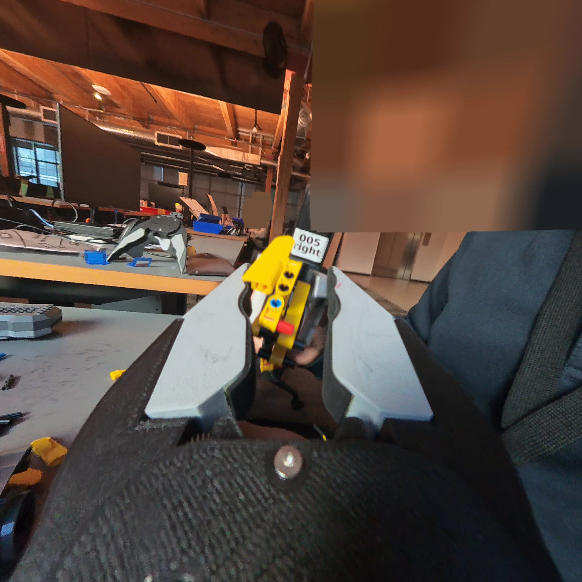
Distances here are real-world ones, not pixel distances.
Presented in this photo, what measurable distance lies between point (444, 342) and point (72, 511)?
247 mm

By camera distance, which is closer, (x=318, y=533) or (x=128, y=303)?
(x=318, y=533)

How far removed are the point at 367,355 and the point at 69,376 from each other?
0.362 meters

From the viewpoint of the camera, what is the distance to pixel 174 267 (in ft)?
1.874

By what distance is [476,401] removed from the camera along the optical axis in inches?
6.74

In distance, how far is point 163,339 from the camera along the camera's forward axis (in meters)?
0.083

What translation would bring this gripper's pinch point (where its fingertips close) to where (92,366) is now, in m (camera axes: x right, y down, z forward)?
(-0.253, 0.111, 0.158)

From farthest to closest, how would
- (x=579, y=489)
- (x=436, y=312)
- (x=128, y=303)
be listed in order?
(x=128, y=303), (x=436, y=312), (x=579, y=489)

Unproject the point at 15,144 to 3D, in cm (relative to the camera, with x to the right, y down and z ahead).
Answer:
(-556.6, -295.6, 493.5)

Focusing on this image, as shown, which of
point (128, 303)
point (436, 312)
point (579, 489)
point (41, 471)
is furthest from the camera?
point (128, 303)

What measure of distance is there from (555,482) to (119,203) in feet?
5.082

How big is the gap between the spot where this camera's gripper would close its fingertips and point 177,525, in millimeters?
125

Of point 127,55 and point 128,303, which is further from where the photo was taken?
point 127,55

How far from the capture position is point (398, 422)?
0.061 metres

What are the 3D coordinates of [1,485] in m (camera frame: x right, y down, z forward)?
(-0.140, 0.094, 0.118)

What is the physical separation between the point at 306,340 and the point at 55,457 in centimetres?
21.4

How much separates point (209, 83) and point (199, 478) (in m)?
4.344

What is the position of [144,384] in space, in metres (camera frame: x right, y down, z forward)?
(-0.041, 0.026, 0.069)

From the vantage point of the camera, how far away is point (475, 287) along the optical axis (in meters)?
0.209

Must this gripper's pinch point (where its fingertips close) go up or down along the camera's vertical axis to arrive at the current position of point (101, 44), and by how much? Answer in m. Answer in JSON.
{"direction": "up", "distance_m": 2.967}

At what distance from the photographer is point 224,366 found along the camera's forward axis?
0.074 m

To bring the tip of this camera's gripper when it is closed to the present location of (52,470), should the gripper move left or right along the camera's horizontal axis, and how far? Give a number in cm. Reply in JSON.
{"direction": "left", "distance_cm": 18.1}

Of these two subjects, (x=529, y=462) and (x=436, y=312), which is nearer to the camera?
(x=529, y=462)

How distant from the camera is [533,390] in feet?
0.449

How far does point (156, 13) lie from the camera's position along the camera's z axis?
2.893 m

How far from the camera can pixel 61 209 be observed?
264.2cm

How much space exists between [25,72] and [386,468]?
8244 mm
